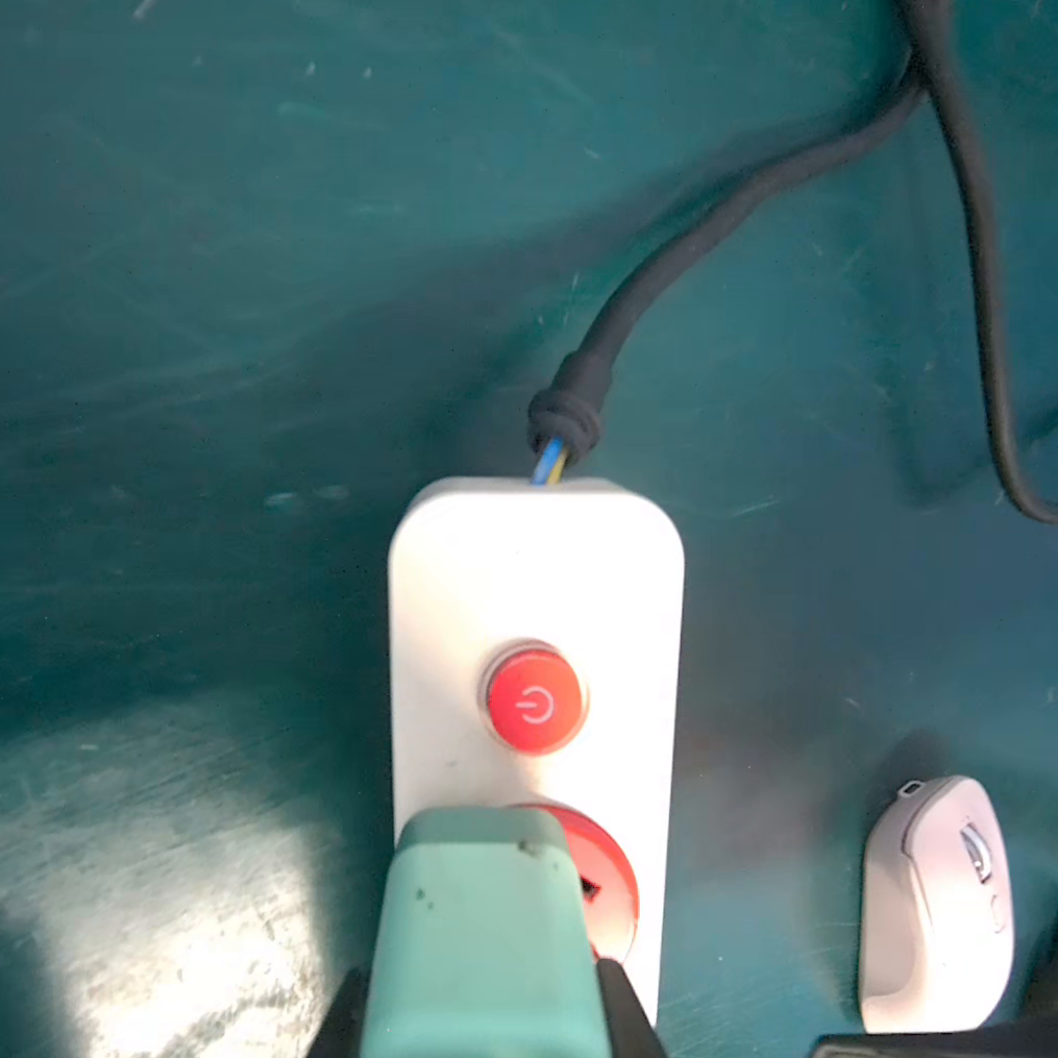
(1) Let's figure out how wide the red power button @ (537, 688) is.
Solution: 1.4 centimetres
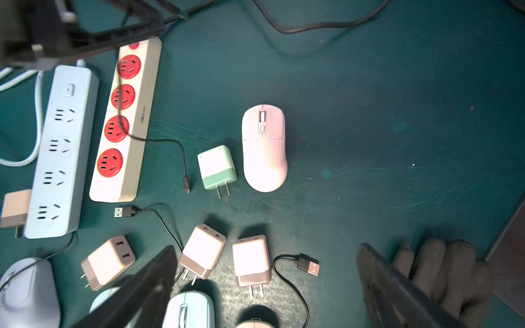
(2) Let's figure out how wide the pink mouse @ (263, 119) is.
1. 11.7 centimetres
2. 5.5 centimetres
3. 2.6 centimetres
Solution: 2
